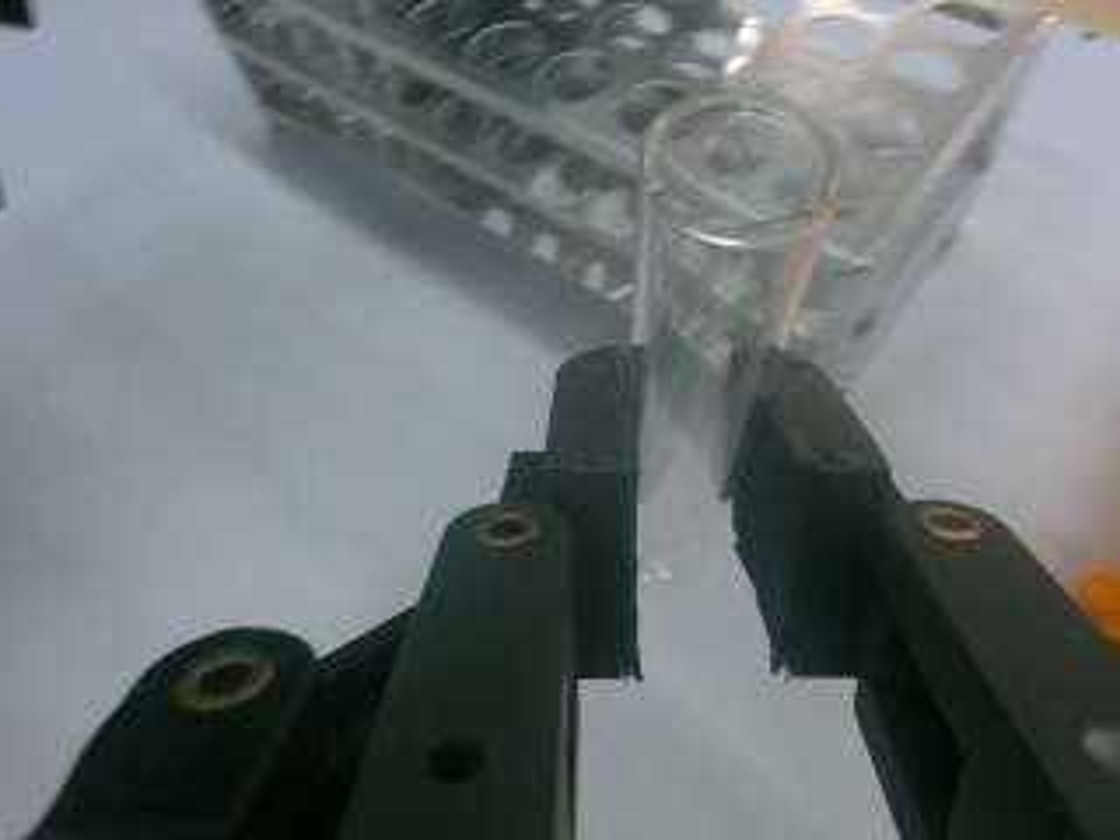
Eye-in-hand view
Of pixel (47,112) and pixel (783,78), pixel (47,112) is lower.
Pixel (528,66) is 7.3 cm above the tabletop.
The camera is 19.2 cm above the tabletop.
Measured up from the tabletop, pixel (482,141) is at 4.3 cm.
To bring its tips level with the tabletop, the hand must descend 9.1 cm.
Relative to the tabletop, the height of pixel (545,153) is 4.6 cm.
